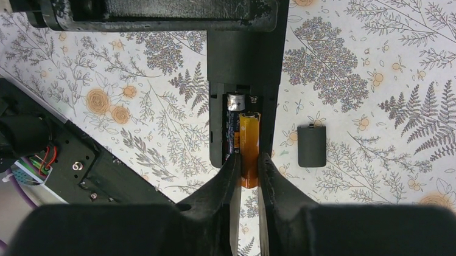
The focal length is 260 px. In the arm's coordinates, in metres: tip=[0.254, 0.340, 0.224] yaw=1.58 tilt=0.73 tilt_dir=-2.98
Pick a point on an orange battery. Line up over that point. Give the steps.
Orange battery: pixel (251, 144)
Where the gripper would land: (273, 115)
Gap right in the image ≈ 0.003 m
Gap up in the image ≈ 0.011 m, after correcting for the viewing angle (in raw pixels, the point is below the landing spot)
Image right, in the arm's axes = (cos(yaw), sin(yaw)) = (cos(1.58), sin(1.58)) = (-0.009, 1.000)
Image up, in the arm's axes = (-sin(yaw), cos(yaw)) = (-1.000, -0.009)
Move = gap right · image right + gap up · image up = 0.003 · (-0.009, 1.000) + 0.011 · (-1.000, -0.009) = (-0.011, 0.003) m
Target = tip + move = (0.254, 0.340) + (-0.011, 0.003) = (0.243, 0.343) m
Distance to move = √((-0.011)² + 0.003²) = 0.011 m
Already lined up (within 0.02 m)? 0.011 < 0.02, so yes
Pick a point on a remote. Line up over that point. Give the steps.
Remote: pixel (245, 61)
Where the gripper would land: (273, 115)
Gap right in the image ≈ 0.000 m
Gap up in the image ≈ 0.052 m
Image right, in the arm's axes = (cos(yaw), sin(yaw)) = (cos(1.58), sin(1.58)) = (-0.009, 1.000)
Image up, in the arm's axes = (-sin(yaw), cos(yaw)) = (-1.000, -0.009)
Move = gap right · image right + gap up · image up = 0.000 · (-0.009, 1.000) + 0.052 · (-1.000, -0.009) = (-0.052, 0.000) m
Target = tip + move = (0.254, 0.340) + (-0.052, 0.000) = (0.202, 0.340) m
Distance to move = √((-0.052)² + 0.000²) = 0.052 m
Already lined up (within 0.02 m)? 0.052 ≥ 0.02, so no
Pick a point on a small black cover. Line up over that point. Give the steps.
Small black cover: pixel (311, 146)
Where the gripper would land: (273, 115)
Gap right in the image ≈ 0.052 m
Gap up in the image ≈ -0.042 m
Image right, in the arm's axes = (cos(yaw), sin(yaw)) = (cos(1.58), sin(1.58)) = (-0.009, 1.000)
Image up, in the arm's axes = (-sin(yaw), cos(yaw)) = (-1.000, -0.009)
Move = gap right · image right + gap up · image up = 0.052 · (-0.009, 1.000) + (-0.042) · (-1.000, -0.009) = (0.042, 0.052) m
Target = tip + move = (0.254, 0.340) + (0.042, 0.052) = (0.296, 0.392) m
Distance to move = √(0.042² + 0.052²) = 0.067 m
Already lined up (within 0.02 m)? 0.067 ≥ 0.02, so no
